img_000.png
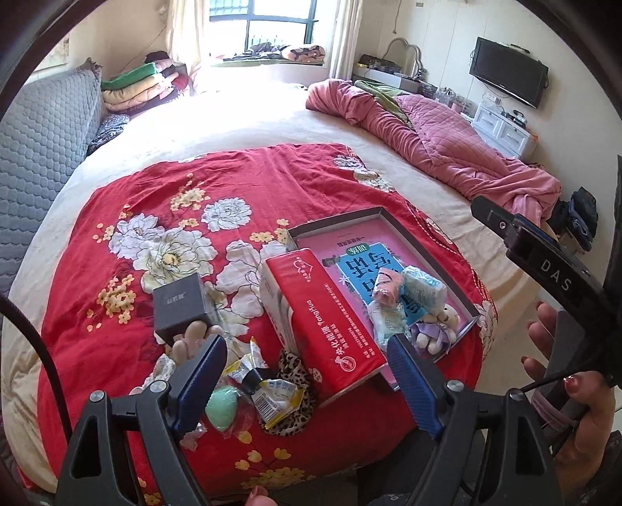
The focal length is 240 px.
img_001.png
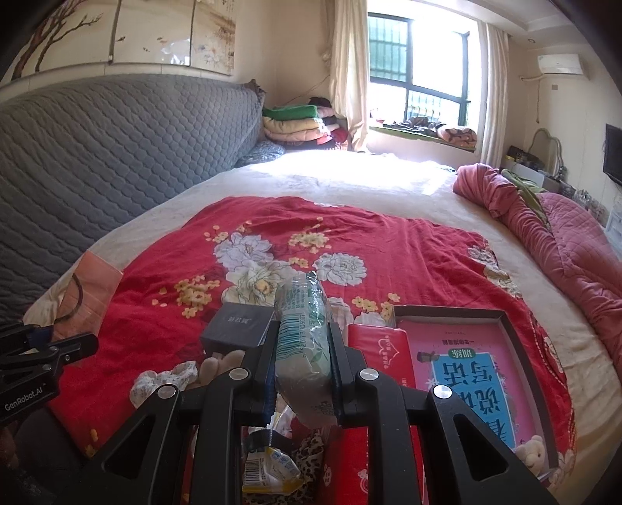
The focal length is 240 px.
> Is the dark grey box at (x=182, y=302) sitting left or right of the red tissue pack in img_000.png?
left
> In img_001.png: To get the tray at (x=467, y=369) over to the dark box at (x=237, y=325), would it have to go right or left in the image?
left
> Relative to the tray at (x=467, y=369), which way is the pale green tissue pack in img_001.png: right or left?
left
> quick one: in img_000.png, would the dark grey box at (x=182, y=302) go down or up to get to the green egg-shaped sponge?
down
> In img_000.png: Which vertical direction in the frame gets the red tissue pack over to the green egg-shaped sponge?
down
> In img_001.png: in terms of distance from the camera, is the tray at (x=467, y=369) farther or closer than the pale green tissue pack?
farther
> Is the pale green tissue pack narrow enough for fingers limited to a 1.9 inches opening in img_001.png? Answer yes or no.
Yes
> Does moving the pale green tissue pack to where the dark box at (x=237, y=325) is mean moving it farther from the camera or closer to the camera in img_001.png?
farther
